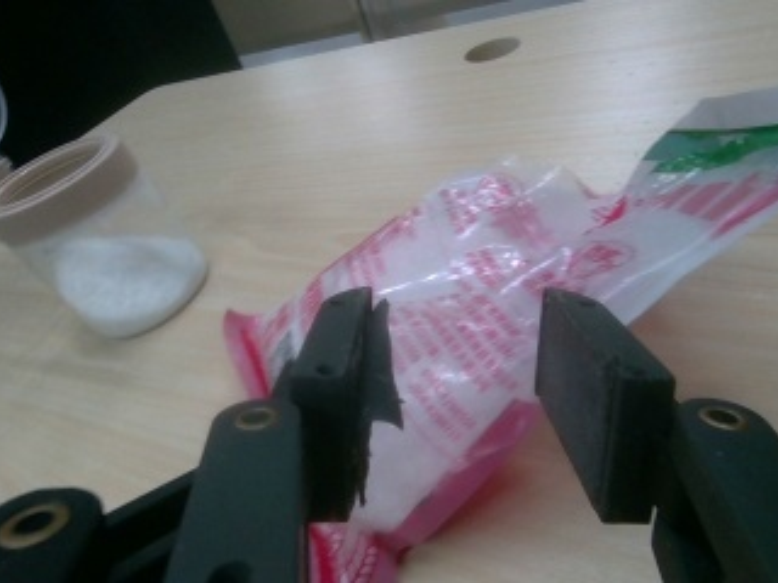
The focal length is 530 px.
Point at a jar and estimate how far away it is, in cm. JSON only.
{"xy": [76, 212], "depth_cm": 25.7}
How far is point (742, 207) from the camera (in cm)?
14.4
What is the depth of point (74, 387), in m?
0.294
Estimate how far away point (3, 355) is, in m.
0.342
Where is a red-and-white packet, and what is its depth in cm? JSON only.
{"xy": [509, 234], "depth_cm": 19.8}
